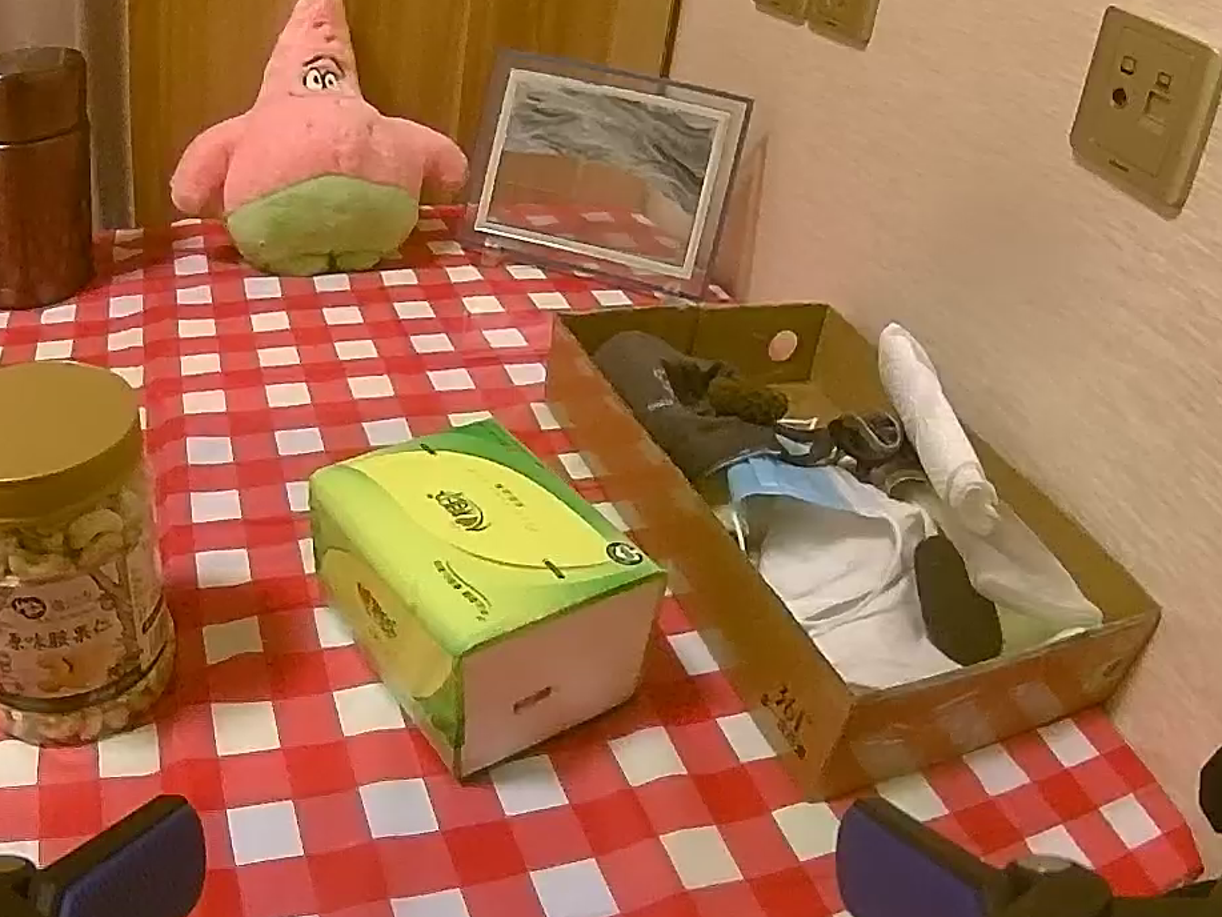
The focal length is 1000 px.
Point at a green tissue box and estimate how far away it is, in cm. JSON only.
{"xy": [492, 596], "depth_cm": 36.5}
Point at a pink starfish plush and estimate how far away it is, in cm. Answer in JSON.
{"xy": [315, 181], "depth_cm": 70.1}
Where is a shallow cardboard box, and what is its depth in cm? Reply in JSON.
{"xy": [840, 741], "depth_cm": 38.1}
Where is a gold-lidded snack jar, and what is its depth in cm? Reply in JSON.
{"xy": [32, 469], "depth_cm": 32.4}
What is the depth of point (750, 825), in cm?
39.4
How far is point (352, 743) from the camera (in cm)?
41.1
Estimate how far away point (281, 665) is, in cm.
44.0
